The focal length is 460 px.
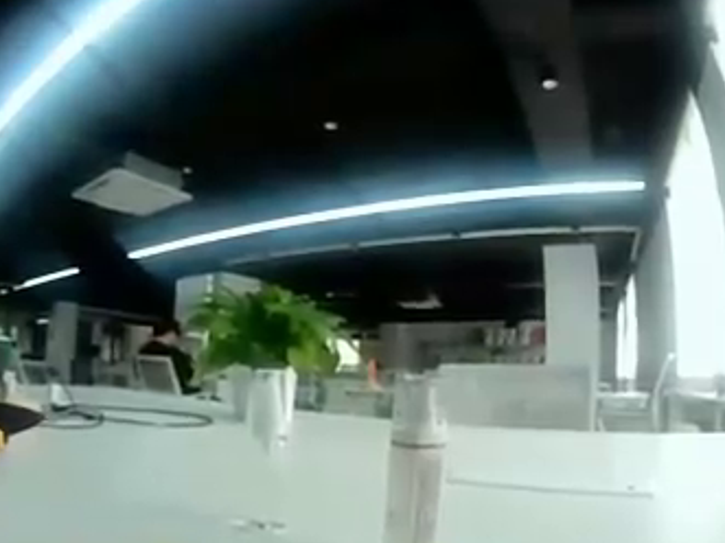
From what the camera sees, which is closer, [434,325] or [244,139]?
[244,139]

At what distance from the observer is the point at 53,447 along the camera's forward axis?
0.483m

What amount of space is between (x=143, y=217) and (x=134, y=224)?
172 mm

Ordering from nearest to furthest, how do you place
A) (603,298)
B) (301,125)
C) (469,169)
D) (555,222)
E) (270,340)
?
(270,340)
(301,125)
(469,169)
(555,222)
(603,298)

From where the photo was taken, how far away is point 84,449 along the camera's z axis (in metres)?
0.508

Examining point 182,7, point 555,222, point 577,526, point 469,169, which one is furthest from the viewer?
point 555,222

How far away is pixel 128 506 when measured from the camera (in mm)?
311

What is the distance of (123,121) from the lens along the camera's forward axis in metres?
3.039

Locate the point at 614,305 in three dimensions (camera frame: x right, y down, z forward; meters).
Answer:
(3.139, 0.313, 5.178)

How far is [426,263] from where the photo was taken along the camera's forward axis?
17.941 feet

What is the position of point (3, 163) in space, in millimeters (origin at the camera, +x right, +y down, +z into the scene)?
(-3129, -1122, 3169)

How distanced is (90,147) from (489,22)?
3.057 meters

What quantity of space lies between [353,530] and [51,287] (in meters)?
5.786

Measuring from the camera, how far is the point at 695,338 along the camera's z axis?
2.729 meters

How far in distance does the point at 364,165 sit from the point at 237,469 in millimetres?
3416

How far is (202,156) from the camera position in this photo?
11.681 feet

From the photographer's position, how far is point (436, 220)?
4.725 meters

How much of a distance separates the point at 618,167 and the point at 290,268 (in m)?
3.663

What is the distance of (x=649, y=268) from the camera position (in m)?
4.229

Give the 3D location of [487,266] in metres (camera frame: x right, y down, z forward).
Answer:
(1.504, -0.092, 5.483)

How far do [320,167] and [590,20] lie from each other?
7.821ft

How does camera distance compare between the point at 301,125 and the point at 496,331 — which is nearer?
the point at 301,125

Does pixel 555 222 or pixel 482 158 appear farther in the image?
pixel 555 222
